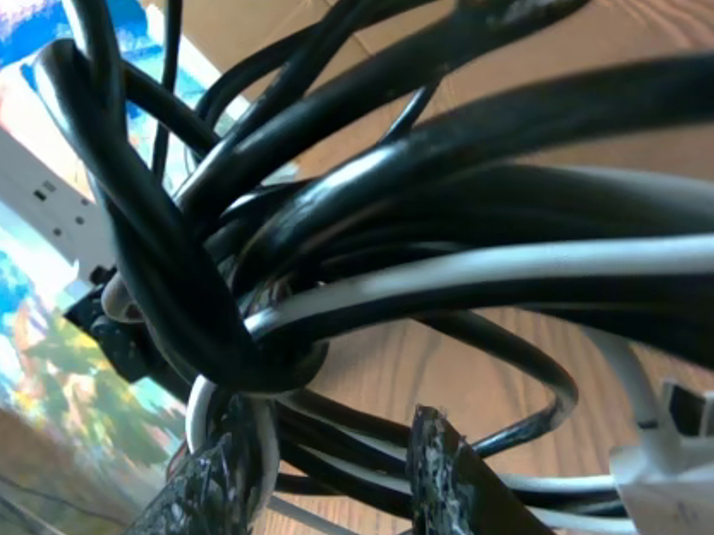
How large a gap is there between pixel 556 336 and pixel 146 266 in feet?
0.866

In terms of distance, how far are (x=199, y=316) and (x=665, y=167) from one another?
33.3cm

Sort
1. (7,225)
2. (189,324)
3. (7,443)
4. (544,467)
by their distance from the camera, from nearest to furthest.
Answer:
(189,324), (544,467), (7,225), (7,443)

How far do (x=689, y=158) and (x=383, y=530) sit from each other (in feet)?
0.866

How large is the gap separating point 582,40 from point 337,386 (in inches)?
15.30

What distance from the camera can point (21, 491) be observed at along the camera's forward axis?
125.3cm

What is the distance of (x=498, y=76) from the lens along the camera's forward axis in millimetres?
597

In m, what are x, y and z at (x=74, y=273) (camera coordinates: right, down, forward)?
(-0.189, 0.004, 0.359)

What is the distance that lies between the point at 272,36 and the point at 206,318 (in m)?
0.829

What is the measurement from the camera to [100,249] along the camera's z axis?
1.247ft

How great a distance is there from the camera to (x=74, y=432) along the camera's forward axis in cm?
134.1

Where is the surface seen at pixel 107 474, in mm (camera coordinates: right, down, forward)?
(-653, 541, 1412)

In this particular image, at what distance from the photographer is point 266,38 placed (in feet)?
2.694

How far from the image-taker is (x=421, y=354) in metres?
0.365

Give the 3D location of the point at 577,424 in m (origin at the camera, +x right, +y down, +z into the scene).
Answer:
(0.098, 0.070, 0.256)

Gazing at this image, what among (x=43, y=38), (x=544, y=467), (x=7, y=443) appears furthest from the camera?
(x=7, y=443)

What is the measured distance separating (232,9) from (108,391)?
0.914 meters

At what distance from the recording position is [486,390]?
1.007 feet

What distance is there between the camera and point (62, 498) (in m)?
1.331

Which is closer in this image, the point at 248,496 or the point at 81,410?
the point at 248,496

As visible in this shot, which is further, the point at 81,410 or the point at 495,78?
the point at 81,410

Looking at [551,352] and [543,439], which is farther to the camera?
[551,352]

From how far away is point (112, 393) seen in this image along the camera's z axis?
127.4cm
